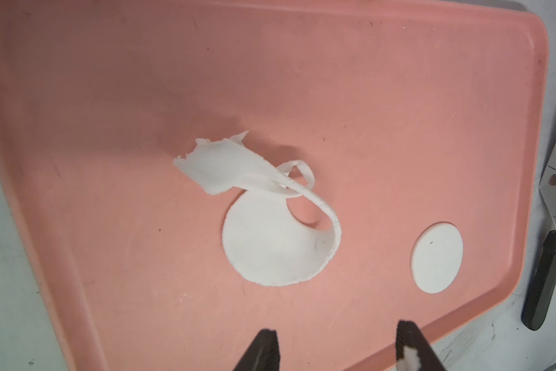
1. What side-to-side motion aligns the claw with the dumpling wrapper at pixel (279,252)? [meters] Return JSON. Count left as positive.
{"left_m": 0.027}
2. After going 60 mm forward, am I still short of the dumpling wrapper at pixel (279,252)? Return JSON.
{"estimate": true}
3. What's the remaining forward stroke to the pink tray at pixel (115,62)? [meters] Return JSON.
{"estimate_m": 0.078}
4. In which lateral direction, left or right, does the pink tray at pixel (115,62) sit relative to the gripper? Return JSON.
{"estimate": "left"}
